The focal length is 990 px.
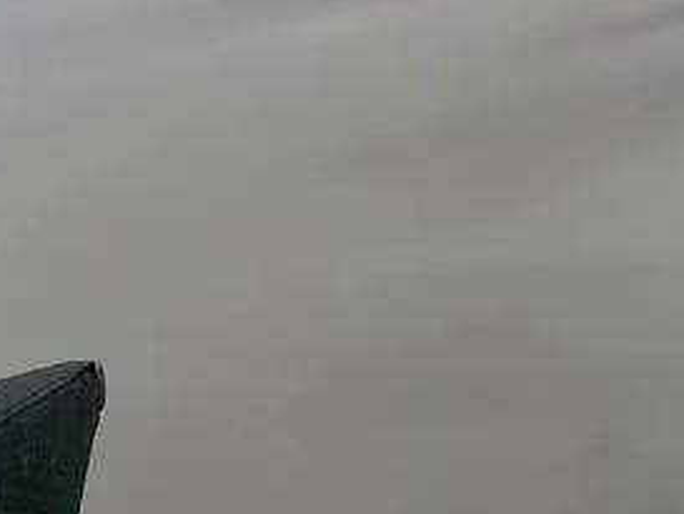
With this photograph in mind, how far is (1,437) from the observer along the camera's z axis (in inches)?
2.99

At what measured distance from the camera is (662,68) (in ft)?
0.980

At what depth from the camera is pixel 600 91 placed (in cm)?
29.3

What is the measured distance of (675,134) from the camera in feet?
0.873
